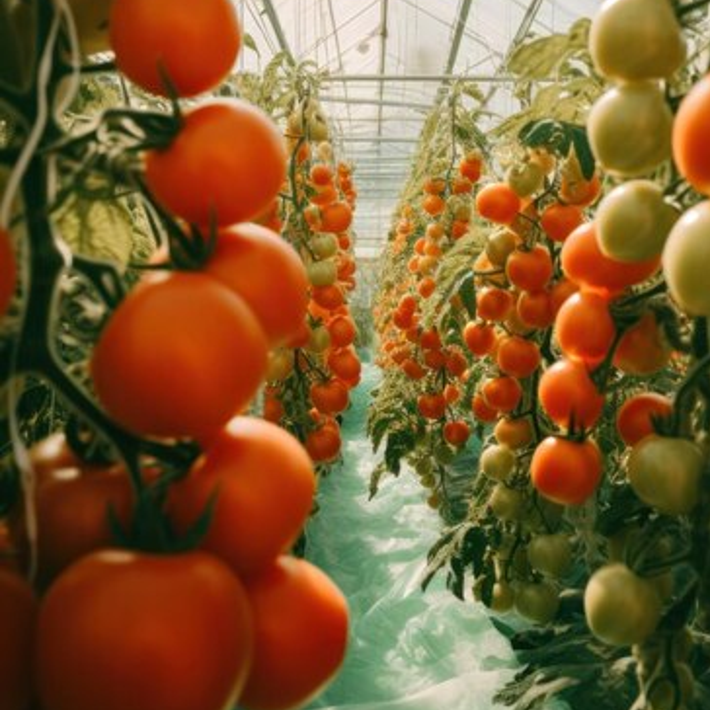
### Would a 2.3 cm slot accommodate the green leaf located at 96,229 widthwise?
nope

